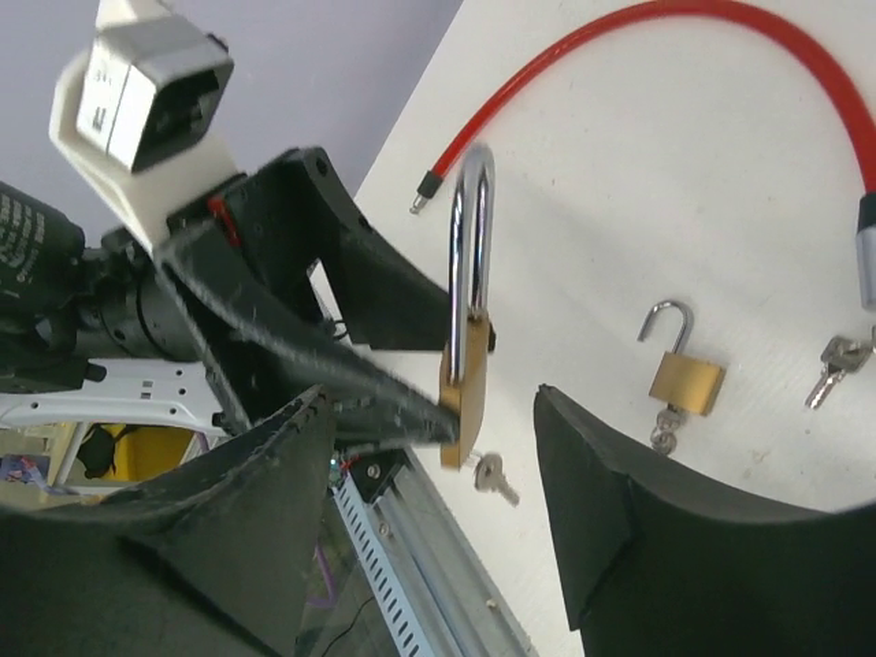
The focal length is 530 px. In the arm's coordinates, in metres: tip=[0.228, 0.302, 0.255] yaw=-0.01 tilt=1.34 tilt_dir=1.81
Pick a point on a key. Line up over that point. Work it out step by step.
Key: pixel (843, 356)
Where the gripper would land: (735, 462)
Gap right in the picture ≈ 0.064 m
Gap up in the picture ≈ 0.049 m
Picture right, in the arm's axes = (cos(yaw), sin(yaw)) = (cos(-0.01), sin(-0.01)) = (1.000, -0.010)
Picture up, in the arm's axes = (-sin(yaw), cos(yaw)) = (0.010, 1.000)
Move = gap right · picture right + gap up · picture up = 0.064 · (1.000, -0.010) + 0.049 · (0.010, 1.000) = (0.064, 0.048) m
Goal = tip + move = (0.228, 0.302) + (0.064, 0.048) = (0.292, 0.350) m
Length of the move = √(0.064² + 0.048²) = 0.080 m
Lined up to begin with (within 0.02 m)? 0.080 ≥ 0.02, so no
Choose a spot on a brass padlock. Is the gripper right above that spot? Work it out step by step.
Brass padlock: pixel (463, 362)
Where the gripper would land: (735, 462)
Gap right in the picture ≈ -0.025 m
Gap up in the picture ≈ 0.024 m
Picture right, in the arm's axes = (cos(yaw), sin(yaw)) = (cos(-0.01), sin(-0.01)) = (1.000, -0.010)
Picture up, in the arm's axes = (-sin(yaw), cos(yaw)) = (0.010, 1.000)
Move = gap right · picture right + gap up · picture up = -0.025 · (1.000, -0.010) + 0.024 · (0.010, 1.000) = (-0.025, 0.024) m
Goal = tip + move = (0.228, 0.302) + (-0.025, 0.024) = (0.203, 0.326) m
Length of the move = √((-0.025)² + 0.024²) = 0.035 m
Lined up (within 0.02 m)? 0.035 ≥ 0.02, so no
